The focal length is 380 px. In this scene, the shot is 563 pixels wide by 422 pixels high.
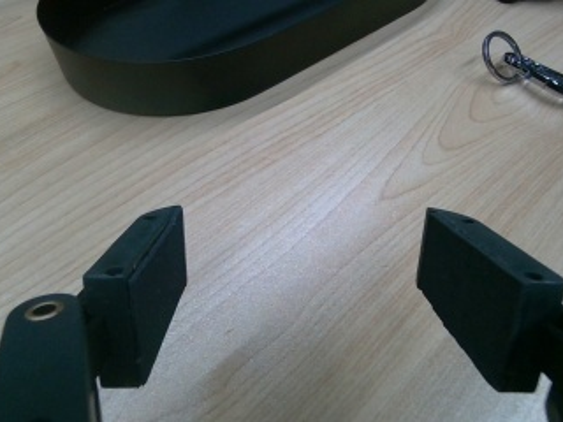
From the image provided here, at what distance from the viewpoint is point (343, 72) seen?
0.222m

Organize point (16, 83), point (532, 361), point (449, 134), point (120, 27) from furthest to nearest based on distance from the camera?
point (120, 27) > point (16, 83) > point (449, 134) > point (532, 361)

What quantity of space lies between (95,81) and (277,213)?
0.115 meters

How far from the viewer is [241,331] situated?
12.8 cm

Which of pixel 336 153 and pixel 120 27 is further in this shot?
pixel 120 27

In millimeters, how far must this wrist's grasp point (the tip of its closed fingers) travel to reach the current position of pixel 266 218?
45

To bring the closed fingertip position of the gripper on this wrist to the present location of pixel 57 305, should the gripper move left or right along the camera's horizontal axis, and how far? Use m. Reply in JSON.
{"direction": "left", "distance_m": 0.043}

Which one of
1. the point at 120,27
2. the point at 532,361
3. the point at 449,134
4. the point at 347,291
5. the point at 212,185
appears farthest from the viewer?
the point at 120,27

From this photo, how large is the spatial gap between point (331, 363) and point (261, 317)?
0.090 ft

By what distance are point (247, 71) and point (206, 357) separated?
0.457 feet

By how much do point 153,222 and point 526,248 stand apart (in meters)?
0.139

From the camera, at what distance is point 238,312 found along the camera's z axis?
0.133 m

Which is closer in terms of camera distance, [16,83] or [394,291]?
[394,291]

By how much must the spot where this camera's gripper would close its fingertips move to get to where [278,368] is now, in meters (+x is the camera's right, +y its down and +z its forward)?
(-0.006, 0.043, 0.008)

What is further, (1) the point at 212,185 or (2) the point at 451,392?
(1) the point at 212,185

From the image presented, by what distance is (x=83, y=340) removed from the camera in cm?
5.5

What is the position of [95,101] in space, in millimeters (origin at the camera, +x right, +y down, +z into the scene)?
(-99, -59, 199)

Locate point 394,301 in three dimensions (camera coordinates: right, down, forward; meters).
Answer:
(0.040, 0.032, 0.136)

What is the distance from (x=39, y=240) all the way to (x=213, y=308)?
79 mm

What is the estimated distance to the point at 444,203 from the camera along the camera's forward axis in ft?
0.537

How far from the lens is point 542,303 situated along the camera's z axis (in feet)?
0.217

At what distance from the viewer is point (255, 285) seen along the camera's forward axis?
0.139 m

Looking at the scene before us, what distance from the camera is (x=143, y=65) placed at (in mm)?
173

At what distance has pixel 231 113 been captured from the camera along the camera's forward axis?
199 millimetres

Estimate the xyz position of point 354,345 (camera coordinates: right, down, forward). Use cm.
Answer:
(2.4, 4.4, 12.6)

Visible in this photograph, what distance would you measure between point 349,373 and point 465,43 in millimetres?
219

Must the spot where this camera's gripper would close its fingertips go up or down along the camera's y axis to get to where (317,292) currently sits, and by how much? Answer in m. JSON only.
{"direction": "down", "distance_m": 0.022}
